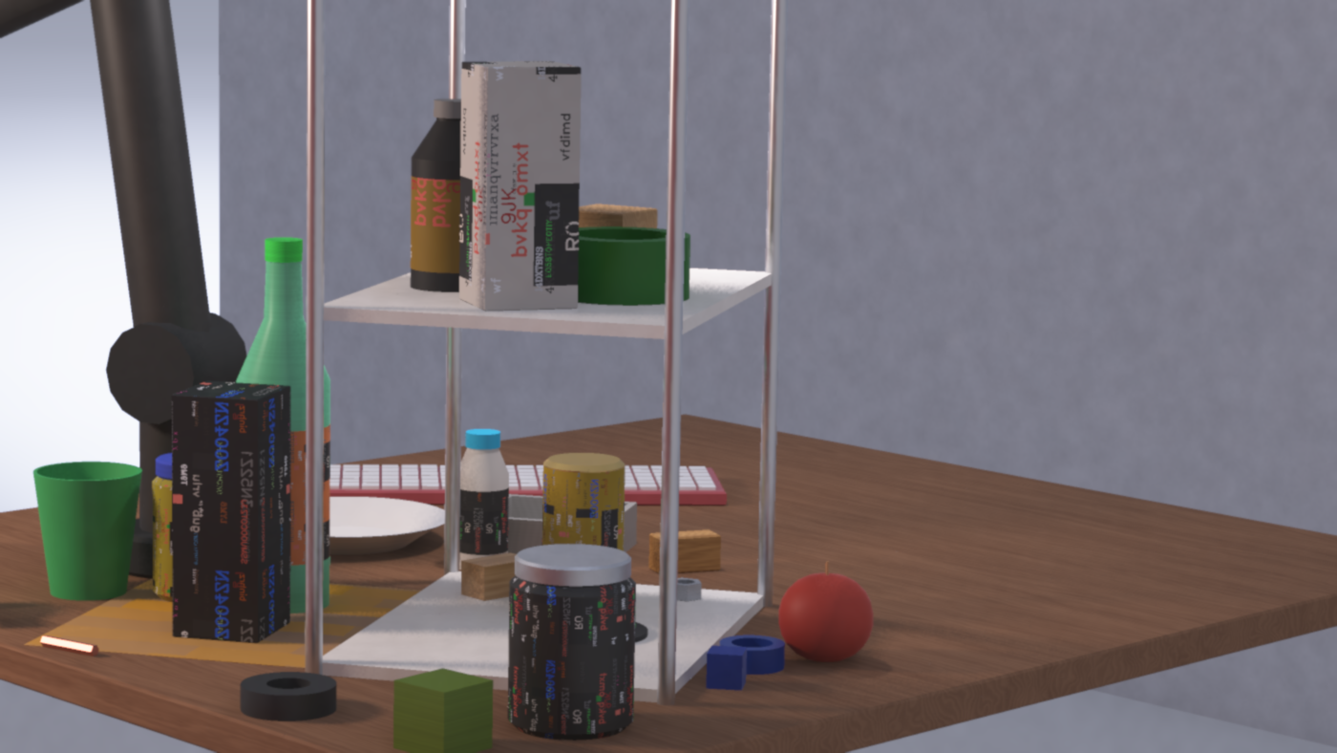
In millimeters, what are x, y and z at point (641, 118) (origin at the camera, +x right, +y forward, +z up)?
(-58, 6993, 550)

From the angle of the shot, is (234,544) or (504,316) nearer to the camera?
(504,316)

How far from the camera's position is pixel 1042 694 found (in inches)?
99.82

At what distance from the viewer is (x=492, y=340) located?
739.5 cm

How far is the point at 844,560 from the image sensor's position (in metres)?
2.90

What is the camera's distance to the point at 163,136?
108.24 inches

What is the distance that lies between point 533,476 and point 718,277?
598mm

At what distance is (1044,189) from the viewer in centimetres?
624.8

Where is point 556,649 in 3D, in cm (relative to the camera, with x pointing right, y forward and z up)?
(-7.8, 227.3, -19.0)

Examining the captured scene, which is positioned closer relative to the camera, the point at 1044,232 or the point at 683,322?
the point at 683,322

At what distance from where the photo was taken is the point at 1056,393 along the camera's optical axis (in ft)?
20.58

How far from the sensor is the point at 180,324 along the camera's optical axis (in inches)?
108.70

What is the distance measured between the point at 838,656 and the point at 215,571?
490mm

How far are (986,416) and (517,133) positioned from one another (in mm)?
4078

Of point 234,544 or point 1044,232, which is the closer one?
point 234,544

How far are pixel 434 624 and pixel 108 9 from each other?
0.60 metres

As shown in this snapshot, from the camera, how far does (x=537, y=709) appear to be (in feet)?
7.50
